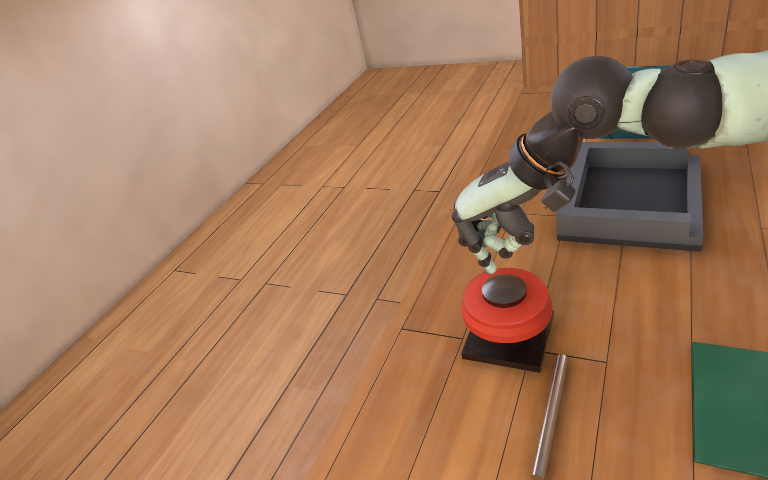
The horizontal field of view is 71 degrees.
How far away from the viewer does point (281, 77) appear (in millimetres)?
3307

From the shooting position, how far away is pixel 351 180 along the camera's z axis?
2.850 meters

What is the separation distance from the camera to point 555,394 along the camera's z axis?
0.685 meters

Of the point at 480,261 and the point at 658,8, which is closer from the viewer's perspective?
the point at 480,261

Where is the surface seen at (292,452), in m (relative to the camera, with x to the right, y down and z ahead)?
(-0.267, 0.620, 1.585)

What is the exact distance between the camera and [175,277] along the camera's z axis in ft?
8.036

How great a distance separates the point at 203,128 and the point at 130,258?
2.500 feet

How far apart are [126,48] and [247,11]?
86.7 cm

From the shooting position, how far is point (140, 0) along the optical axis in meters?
2.371

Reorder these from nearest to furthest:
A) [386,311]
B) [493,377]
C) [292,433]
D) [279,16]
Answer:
[493,377]
[292,433]
[386,311]
[279,16]

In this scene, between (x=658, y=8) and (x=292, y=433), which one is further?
(x=292, y=433)

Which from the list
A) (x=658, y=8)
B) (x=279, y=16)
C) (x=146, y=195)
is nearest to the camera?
(x=658, y=8)

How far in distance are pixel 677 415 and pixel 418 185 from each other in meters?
2.085

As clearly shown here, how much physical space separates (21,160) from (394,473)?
1.957 meters

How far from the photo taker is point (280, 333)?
2.008 meters

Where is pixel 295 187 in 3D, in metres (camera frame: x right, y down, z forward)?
(-0.475, -0.282, 2.914)

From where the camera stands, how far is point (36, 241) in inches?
80.61

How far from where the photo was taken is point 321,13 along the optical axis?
364.0 cm

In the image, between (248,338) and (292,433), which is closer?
(292,433)

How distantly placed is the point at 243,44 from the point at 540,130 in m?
2.787

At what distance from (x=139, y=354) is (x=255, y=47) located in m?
1.835

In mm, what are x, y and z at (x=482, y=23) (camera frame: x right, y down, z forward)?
(674, -1482, 3717)

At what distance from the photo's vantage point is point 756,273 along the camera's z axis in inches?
31.46
